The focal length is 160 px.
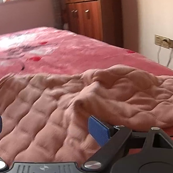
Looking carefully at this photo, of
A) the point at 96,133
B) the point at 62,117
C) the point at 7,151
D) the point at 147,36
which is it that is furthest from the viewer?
the point at 147,36

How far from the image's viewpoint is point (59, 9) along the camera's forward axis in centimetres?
203.5

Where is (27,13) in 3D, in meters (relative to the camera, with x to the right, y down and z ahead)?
(-0.753, -0.989, 1.933)

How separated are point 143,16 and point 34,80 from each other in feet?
4.471

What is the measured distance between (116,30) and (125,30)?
128 mm

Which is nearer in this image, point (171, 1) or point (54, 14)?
point (171, 1)

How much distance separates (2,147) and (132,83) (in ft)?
0.741

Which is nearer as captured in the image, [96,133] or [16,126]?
[96,133]

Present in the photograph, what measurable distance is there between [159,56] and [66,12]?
50.58 inches

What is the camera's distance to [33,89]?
0.952ft

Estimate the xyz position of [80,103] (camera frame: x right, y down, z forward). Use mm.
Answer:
(-8, 22, 207)

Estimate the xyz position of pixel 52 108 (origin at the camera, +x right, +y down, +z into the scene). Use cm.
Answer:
(-5.1, 3.4, 24.6)

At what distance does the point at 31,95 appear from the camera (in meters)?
0.277

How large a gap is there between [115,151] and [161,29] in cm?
142.1

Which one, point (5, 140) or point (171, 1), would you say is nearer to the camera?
point (5, 140)

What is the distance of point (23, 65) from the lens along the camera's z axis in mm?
427

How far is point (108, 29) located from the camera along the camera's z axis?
149.2cm

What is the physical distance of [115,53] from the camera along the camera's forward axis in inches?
19.12

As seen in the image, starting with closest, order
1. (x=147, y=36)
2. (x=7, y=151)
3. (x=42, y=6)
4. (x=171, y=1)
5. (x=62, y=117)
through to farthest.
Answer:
(x=7, y=151), (x=62, y=117), (x=171, y=1), (x=147, y=36), (x=42, y=6)

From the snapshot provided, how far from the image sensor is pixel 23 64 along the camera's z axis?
431 millimetres

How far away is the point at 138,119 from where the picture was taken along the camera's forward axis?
0.209 metres

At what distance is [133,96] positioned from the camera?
0.260m

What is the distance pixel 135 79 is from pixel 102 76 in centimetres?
5.9
